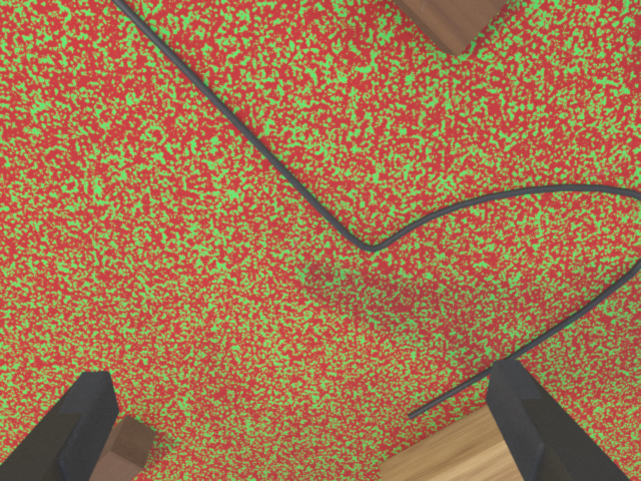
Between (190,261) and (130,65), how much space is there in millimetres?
84

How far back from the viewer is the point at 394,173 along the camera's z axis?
197mm

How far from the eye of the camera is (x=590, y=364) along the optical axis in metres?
0.244

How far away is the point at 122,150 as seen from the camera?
0.625 feet

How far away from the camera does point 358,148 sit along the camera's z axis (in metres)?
0.192

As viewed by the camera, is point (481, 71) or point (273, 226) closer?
point (481, 71)

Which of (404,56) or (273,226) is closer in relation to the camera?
(404,56)

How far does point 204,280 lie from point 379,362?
0.097 m

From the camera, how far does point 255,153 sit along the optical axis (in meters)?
0.192

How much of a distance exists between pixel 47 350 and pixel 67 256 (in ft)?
0.185

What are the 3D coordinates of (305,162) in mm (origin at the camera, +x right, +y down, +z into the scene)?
(-6, -32, 195)

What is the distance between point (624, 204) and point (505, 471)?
142 mm

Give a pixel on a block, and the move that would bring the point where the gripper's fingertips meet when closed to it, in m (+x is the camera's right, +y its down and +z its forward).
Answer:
[456, 454], offset (0.074, 0.070, 0.114)

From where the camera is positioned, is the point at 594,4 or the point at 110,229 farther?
the point at 110,229

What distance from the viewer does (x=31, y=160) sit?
19.1 centimetres

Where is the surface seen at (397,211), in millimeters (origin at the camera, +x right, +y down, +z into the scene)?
(33, -12, 205)

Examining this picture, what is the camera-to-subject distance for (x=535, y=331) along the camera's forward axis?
9.22 inches

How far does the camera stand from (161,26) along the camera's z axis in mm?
171
